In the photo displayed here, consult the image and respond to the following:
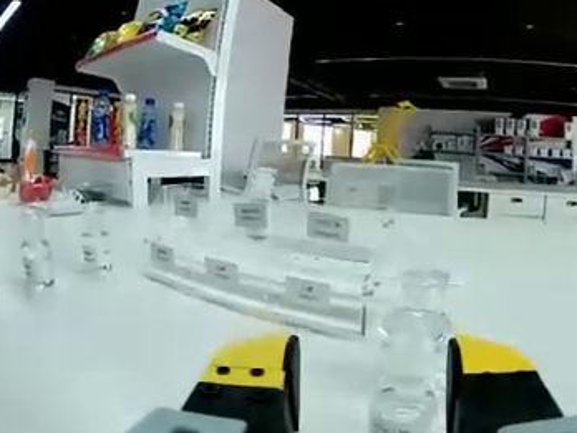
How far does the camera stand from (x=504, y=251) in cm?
60.0

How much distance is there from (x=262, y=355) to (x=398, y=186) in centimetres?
114.0

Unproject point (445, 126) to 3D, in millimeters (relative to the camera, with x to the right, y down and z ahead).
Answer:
(2477, -1421, 5047)

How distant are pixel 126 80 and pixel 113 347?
1443 mm

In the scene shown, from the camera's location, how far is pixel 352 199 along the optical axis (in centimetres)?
122.8

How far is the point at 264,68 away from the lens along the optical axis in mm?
3463

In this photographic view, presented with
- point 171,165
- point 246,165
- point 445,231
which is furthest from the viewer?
point 246,165

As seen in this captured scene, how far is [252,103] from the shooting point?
3385mm

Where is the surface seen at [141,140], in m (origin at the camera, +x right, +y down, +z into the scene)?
(-0.616, -0.284, 1.328)

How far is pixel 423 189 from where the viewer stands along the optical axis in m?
1.117

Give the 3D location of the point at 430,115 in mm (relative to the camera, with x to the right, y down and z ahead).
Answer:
(2258, -1629, 5135)

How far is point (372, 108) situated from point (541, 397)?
224.11 inches

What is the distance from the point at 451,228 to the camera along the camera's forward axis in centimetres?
85.9

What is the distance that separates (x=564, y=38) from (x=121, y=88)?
182.58 inches

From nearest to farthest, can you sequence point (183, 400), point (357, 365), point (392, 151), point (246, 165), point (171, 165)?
point (183, 400) → point (357, 365) → point (171, 165) → point (392, 151) → point (246, 165)

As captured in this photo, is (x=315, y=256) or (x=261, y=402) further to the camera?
(x=315, y=256)

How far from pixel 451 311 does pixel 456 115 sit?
17.835ft

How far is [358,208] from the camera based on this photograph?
121.5 cm

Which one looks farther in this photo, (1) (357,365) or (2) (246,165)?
(2) (246,165)

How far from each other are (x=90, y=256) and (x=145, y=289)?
4.31 inches

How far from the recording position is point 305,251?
393 millimetres

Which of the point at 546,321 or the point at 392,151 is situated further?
the point at 392,151

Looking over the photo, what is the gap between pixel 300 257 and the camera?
0.389m
